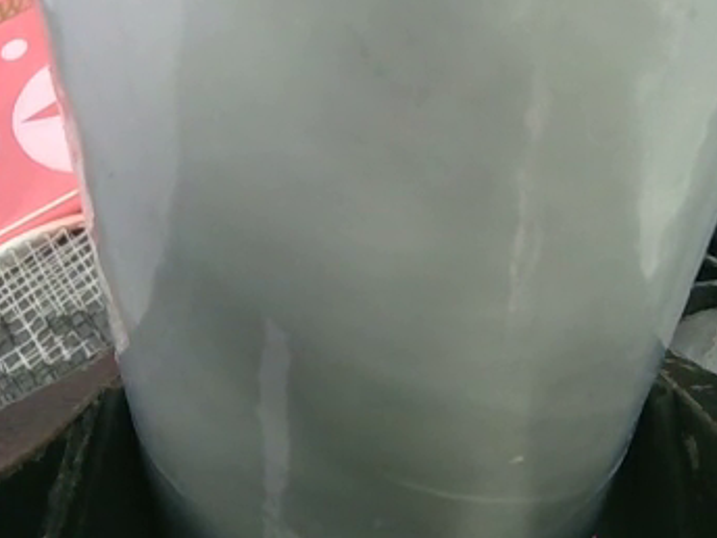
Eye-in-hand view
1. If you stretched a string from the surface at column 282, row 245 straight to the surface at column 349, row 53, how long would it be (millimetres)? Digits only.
19
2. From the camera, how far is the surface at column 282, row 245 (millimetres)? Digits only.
71
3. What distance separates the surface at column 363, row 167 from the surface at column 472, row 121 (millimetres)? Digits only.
9
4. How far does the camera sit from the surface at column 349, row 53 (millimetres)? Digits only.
60
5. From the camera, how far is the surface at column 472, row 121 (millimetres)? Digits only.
63
